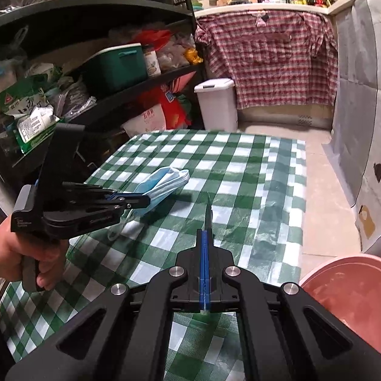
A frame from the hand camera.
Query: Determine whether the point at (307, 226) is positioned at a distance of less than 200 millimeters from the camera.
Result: No.
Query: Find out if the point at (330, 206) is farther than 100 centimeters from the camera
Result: No.
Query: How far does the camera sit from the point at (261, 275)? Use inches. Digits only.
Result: 7.0
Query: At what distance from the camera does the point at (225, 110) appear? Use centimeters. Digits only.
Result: 94.6
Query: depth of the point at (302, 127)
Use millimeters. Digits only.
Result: 1028
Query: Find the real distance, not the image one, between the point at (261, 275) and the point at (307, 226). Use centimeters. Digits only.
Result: 48.3
